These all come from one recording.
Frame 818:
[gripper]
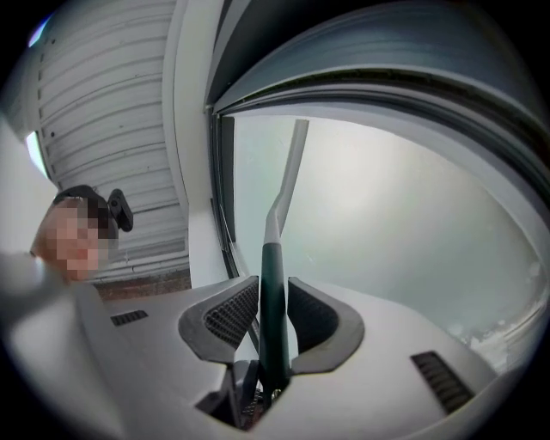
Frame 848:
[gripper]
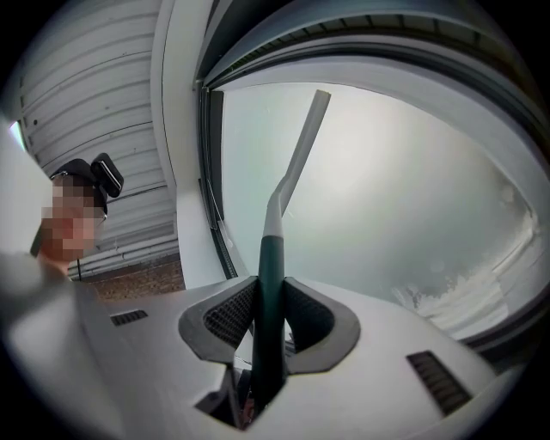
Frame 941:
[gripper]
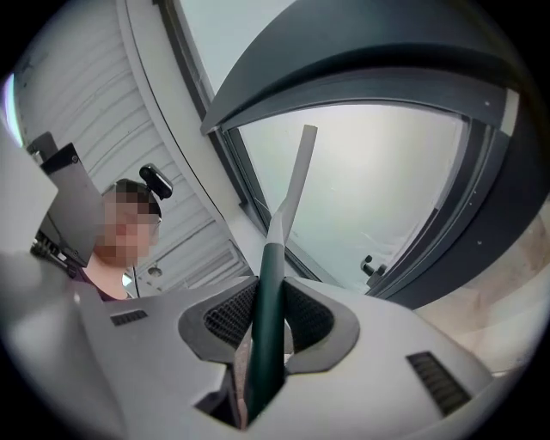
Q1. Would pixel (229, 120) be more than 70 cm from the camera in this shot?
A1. No

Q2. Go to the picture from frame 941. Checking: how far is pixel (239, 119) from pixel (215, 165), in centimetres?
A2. 106.8 cm

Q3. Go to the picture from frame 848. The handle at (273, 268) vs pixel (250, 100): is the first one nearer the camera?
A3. Yes

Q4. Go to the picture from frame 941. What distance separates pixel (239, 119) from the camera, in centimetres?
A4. 35.4 cm

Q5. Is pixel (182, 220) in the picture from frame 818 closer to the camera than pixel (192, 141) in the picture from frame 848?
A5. No

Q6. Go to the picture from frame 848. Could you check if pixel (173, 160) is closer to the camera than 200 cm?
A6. Yes

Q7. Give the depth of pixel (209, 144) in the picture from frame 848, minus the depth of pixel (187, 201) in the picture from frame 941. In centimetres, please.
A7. -100.0 cm

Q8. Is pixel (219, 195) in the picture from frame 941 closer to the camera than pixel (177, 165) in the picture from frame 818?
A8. No

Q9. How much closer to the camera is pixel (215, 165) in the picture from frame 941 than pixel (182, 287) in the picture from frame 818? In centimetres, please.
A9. 28.4 cm

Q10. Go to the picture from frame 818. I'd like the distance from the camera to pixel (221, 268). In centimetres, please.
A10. 82.1 cm

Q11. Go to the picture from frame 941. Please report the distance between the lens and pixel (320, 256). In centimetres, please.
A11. 66.4 cm

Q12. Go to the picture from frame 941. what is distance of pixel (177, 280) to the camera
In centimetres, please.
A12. 192.2 cm

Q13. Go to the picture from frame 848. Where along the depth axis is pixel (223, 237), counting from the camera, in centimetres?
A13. 80.9 cm

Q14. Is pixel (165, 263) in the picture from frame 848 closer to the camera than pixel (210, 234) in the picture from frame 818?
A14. No

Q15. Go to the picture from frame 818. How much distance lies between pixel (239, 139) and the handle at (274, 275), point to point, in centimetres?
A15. 51.6 cm

